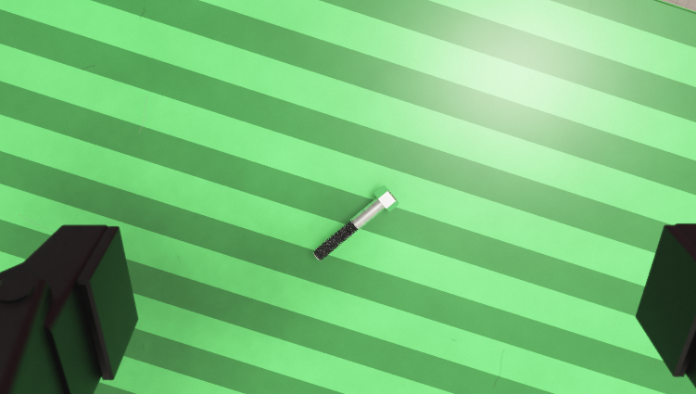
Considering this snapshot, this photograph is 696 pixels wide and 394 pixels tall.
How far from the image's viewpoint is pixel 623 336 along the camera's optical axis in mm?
364

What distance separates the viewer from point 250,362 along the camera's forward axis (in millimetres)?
366

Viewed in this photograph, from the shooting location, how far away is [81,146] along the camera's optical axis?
0.35 m

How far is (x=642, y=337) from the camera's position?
36.4 cm

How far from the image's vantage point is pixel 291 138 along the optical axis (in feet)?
1.15

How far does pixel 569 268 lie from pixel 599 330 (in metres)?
0.04

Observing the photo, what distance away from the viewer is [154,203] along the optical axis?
355 millimetres

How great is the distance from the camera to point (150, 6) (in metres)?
0.34

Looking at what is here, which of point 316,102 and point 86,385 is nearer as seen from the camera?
point 86,385

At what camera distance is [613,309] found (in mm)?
362

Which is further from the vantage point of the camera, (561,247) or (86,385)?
(561,247)

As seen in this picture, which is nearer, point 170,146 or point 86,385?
point 86,385

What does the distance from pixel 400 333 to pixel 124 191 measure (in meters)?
0.18

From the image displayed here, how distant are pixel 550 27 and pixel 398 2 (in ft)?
0.28

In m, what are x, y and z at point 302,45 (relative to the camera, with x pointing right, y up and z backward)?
(-0.026, 0.086, -0.345)

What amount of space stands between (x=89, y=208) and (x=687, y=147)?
34.7 cm

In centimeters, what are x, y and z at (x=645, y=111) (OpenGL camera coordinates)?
(16.9, 4.9, -34.9)
